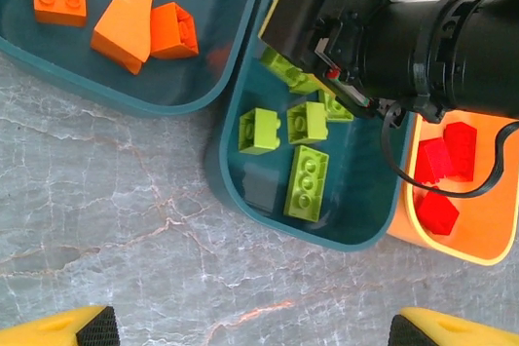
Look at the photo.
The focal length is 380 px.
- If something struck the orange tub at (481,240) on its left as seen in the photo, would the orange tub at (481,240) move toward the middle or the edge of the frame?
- the edge
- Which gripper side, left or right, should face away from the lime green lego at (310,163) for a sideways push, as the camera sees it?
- left
